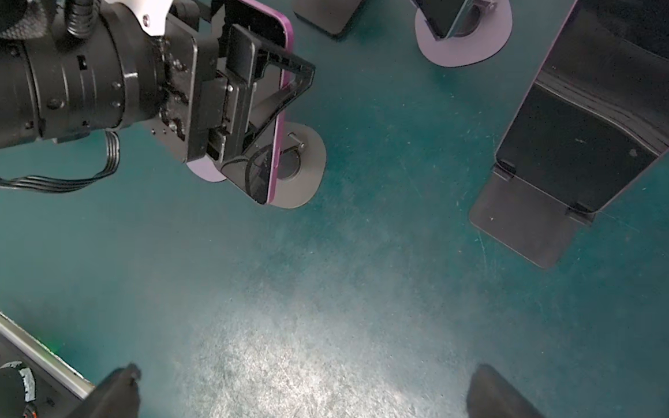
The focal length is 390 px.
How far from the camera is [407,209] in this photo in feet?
1.176

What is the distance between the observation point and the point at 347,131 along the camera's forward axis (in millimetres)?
382

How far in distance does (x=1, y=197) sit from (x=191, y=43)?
0.549 m

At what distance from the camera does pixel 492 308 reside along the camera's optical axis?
0.332 metres

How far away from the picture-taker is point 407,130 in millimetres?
366

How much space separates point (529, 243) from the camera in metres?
0.323

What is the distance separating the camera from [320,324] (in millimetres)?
370

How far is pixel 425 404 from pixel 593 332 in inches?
5.27

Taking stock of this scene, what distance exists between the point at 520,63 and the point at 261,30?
235 mm

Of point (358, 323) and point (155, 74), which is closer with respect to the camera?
point (155, 74)

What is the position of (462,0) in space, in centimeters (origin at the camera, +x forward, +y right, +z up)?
(27.4, 9.0, 14.1)

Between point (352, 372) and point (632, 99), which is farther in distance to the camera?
point (352, 372)

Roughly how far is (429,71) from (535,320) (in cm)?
21.5

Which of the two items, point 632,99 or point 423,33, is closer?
point 632,99

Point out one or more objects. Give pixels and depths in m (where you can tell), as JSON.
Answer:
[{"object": "dark rectangular stand", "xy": [520, 223], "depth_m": 0.326}, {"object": "lilac round stand", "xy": [463, 40]}, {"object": "round grey stand", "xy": [302, 172], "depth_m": 0.390}]

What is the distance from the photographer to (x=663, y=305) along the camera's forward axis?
0.302 meters

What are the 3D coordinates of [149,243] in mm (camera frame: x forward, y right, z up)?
(436, -213, -36)

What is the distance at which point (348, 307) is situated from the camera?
1.194 ft
